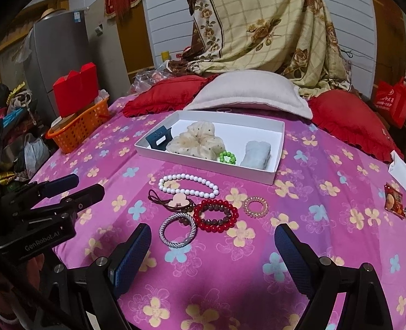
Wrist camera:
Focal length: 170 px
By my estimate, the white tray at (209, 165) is 33 centimeters from the camera.
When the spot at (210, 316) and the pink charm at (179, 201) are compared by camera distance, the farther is the pink charm at (179, 201).
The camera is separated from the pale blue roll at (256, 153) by 31 centimeters.
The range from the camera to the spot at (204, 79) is 65 centimeters.
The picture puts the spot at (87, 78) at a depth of 50 centimeters.
